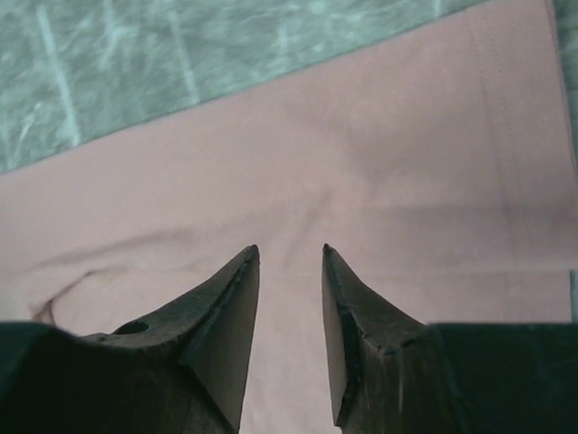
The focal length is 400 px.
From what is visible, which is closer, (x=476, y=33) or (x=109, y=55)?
(x=476, y=33)

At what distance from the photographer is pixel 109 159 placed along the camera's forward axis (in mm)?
277

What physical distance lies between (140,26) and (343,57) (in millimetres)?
130

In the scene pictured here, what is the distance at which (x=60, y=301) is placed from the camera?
34.1 centimetres

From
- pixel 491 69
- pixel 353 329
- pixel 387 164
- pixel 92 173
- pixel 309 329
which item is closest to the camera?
pixel 353 329

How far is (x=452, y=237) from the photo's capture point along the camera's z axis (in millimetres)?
188

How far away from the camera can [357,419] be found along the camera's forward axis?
0.065 meters

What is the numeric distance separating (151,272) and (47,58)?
0.167m

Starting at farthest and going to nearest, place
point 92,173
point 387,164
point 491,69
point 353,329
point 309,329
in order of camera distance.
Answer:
point 92,173, point 309,329, point 387,164, point 491,69, point 353,329

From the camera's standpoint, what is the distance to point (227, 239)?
0.245 metres

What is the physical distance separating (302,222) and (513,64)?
0.408 feet

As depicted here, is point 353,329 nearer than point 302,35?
Yes

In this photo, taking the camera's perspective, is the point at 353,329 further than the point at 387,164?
No

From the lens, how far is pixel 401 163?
0.616 ft

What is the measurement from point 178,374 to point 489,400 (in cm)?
4.9

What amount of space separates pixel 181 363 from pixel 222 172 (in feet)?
0.589

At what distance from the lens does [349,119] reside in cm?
19.4

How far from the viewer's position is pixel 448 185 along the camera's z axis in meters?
0.180

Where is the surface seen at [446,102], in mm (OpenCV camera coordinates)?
(69, -50, 172)

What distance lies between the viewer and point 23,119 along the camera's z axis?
0.308 meters

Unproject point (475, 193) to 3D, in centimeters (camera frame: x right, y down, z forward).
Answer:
(8.4, -1.1, 17.6)

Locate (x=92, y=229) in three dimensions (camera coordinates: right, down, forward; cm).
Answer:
(-14.4, 0.9, 29.7)

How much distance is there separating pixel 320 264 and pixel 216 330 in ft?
0.458
